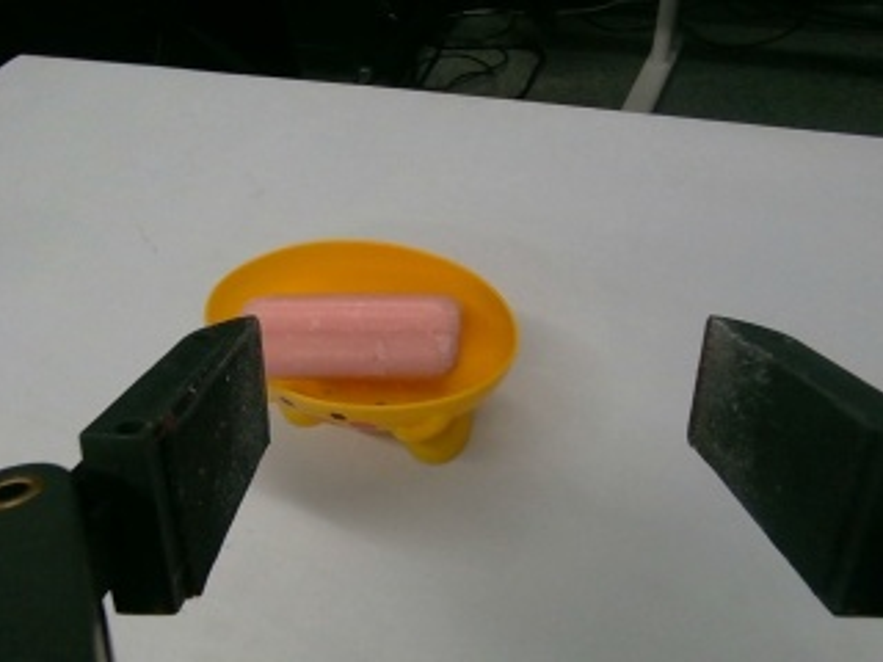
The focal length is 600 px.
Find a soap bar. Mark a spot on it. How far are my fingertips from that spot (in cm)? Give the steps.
Where the fingertips would meet: at (476, 365), depth ≈ 11.2 cm
Soap bar: at (354, 337), depth ≈ 19.8 cm
Forward = object depth - fingertip depth = 19.8 - 11.2 = 8.6 cm
Right of the fingertips ≈ -3.3 cm
Down from the fingertips ≈ -0.4 cm
Distance = sqrt(forward^2 + right^2 + down^2) = sqrt(8.6^2 + (-3.3)^2 + (-0.4)^2) = 9.2 cm
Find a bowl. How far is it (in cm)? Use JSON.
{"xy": [495, 354], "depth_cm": 21.5}
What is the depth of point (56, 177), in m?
0.424
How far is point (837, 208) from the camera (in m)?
0.293
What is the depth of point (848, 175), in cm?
30.5
